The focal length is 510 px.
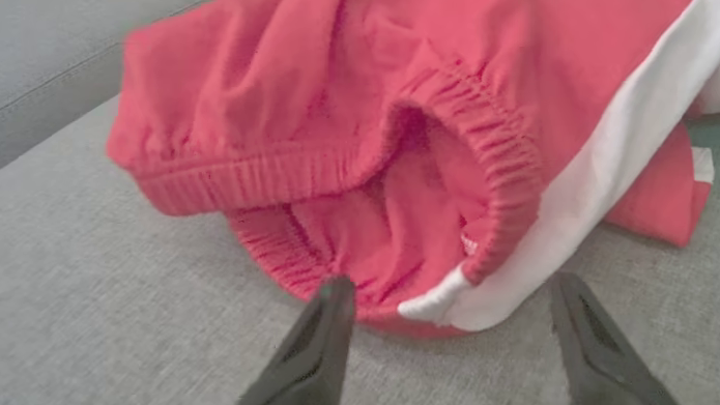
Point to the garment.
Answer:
(409,109)

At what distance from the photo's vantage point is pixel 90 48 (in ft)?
1.766

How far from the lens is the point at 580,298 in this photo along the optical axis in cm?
8.8

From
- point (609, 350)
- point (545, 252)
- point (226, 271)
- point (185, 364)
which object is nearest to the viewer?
point (609, 350)

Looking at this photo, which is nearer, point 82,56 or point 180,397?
point 180,397

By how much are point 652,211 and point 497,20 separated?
3.08 inches

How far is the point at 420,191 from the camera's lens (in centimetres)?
14.3

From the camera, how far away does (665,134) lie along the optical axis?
0.144 metres

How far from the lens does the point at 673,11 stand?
15.5cm

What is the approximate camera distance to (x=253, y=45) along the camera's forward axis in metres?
0.159

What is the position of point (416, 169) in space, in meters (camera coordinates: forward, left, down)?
(0.144, -0.016, -0.009)

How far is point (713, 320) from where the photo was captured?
13.3cm

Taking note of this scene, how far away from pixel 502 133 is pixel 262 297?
9.8 cm

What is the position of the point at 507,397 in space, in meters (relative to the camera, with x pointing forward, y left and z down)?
(0.128, -0.039, 0.052)

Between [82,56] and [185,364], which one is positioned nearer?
[185,364]

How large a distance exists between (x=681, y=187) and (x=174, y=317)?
0.169m

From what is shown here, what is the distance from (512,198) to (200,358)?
0.346ft

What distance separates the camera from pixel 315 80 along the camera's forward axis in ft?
0.500
